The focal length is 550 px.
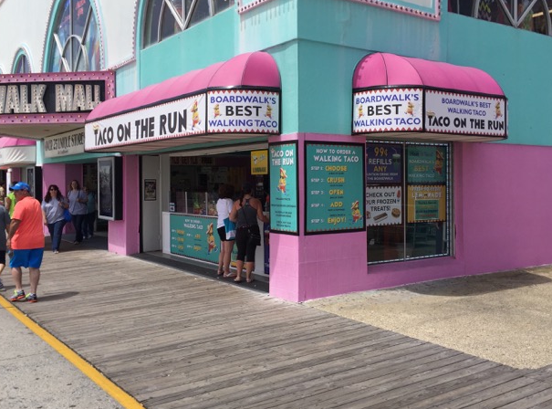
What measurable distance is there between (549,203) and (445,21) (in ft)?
15.2

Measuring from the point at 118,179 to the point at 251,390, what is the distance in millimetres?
9356

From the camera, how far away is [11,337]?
645cm

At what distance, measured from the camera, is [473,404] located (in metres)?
4.42

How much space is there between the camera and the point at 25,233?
805 centimetres

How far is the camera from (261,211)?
9.34m

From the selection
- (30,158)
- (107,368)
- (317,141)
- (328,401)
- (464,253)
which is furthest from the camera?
(30,158)

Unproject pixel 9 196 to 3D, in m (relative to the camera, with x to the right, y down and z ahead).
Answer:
(-9.42, -0.27, 19.49)

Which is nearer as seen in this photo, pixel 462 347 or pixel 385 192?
pixel 462 347

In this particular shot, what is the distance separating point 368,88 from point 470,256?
3968 mm

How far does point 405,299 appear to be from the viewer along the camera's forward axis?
8.20 meters

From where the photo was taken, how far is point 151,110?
951cm

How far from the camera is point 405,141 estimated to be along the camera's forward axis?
31.5ft

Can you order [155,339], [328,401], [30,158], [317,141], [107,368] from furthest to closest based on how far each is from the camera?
[30,158] > [317,141] > [155,339] > [107,368] > [328,401]

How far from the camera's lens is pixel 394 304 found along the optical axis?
791 cm

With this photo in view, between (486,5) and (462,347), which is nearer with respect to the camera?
(462,347)

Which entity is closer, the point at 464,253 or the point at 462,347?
the point at 462,347

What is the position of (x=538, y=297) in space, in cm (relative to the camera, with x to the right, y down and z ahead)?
(404, 142, 847)

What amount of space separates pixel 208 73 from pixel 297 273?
3300 millimetres

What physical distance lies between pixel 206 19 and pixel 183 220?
177 inches

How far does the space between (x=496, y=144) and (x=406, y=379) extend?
693 cm

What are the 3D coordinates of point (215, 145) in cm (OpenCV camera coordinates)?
(-112, -109, 1022)

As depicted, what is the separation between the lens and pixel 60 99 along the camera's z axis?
13434 mm
